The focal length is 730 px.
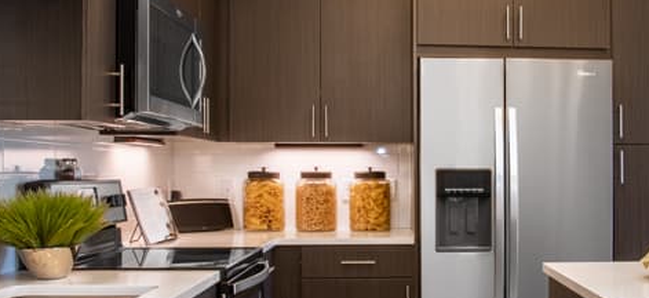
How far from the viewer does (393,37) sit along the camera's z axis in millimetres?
3577

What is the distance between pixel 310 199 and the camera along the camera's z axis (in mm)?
3683

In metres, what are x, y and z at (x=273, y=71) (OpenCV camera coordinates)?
(-0.24, -0.37, 3.59)

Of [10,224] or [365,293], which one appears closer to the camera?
[10,224]

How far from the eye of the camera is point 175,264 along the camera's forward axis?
2.32 meters

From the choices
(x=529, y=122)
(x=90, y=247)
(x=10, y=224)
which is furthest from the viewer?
(x=529, y=122)

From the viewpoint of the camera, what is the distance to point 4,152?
226cm

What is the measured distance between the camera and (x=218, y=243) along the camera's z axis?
3.18m

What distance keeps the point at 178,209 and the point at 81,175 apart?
86 cm

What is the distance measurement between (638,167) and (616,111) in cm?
29

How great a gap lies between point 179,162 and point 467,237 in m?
1.57

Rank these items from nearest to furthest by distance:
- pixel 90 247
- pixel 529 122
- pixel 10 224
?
pixel 10 224 < pixel 90 247 < pixel 529 122

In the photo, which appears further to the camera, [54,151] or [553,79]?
[553,79]

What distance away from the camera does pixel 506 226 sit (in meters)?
3.23

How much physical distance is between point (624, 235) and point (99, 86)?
95.3 inches

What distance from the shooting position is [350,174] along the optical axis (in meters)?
3.86

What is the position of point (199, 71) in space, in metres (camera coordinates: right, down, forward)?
(-0.47, -0.29, 2.87)

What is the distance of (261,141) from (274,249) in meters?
0.57

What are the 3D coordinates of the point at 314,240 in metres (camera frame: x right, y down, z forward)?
(-0.04, 0.43, 3.35)

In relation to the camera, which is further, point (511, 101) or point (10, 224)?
point (511, 101)

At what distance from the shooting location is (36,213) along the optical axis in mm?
2050

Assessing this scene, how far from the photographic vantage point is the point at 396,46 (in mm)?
3577

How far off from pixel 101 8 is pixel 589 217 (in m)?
2.27
